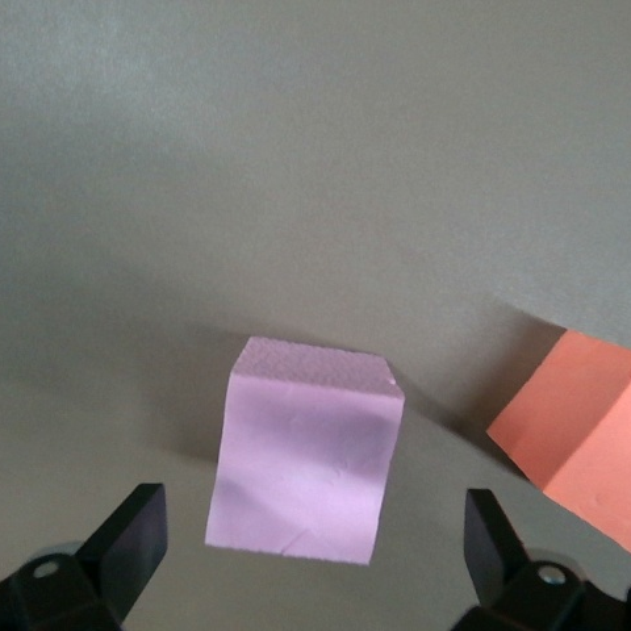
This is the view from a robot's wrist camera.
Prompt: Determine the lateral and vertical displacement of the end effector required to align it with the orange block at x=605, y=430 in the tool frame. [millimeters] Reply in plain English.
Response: Aligning the claw with the orange block at x=605, y=430 in the tool frame takes 101 millimeters to the right and 22 millimeters up.

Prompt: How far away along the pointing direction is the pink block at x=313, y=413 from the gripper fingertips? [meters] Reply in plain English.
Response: Depth-wise, along the approach, the pink block at x=313, y=413 lies in front of the fingers by 0.01 meters.

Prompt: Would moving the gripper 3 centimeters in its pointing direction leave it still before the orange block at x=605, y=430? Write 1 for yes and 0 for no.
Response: 0

